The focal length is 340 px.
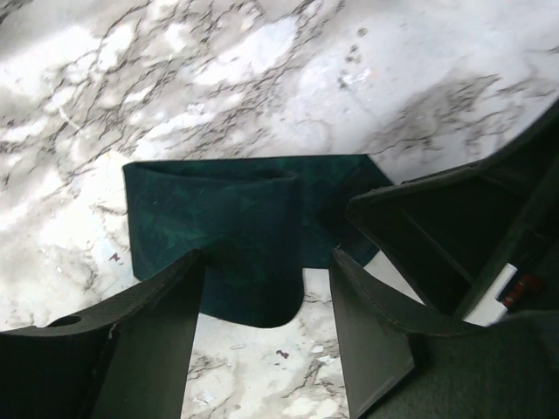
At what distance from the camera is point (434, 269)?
0.508ft

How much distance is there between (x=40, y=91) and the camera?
8.48 inches

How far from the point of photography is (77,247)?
9.06 inches

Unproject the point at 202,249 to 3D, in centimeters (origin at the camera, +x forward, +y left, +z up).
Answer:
(15.9, 3.7, -1.6)

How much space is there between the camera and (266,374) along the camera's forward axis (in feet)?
0.830

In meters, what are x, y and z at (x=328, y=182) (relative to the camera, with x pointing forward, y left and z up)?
(0.231, -0.031, 0.021)

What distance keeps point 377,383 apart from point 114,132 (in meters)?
0.216

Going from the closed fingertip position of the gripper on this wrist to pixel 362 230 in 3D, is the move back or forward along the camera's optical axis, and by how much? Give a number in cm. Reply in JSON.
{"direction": "forward", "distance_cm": 3.6}

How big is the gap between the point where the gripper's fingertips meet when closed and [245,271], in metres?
0.013

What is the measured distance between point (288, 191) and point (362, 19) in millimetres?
147

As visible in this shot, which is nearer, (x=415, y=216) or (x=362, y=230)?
(x=415, y=216)

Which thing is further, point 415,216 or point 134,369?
point 415,216

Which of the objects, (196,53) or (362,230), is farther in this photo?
(196,53)

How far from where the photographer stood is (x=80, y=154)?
0.730ft

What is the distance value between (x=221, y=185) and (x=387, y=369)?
10.4cm

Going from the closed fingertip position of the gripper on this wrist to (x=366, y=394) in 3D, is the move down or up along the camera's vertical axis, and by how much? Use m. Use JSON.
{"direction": "down", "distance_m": 0.028}

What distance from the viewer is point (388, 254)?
171mm

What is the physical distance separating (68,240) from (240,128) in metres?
0.138

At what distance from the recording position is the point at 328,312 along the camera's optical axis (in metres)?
0.250

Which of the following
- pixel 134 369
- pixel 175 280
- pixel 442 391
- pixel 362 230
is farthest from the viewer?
pixel 362 230

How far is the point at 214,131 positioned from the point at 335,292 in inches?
5.65

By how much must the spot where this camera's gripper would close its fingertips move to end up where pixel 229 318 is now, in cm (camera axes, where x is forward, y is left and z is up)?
(1.2, 1.8, -3.1)

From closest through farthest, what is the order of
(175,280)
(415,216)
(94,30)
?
(175,280) → (415,216) → (94,30)

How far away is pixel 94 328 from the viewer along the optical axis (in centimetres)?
6.7

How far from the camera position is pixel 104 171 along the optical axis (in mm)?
225

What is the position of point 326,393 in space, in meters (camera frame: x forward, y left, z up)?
(0.259, -0.033, -0.137)

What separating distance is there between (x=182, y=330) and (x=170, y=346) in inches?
0.52
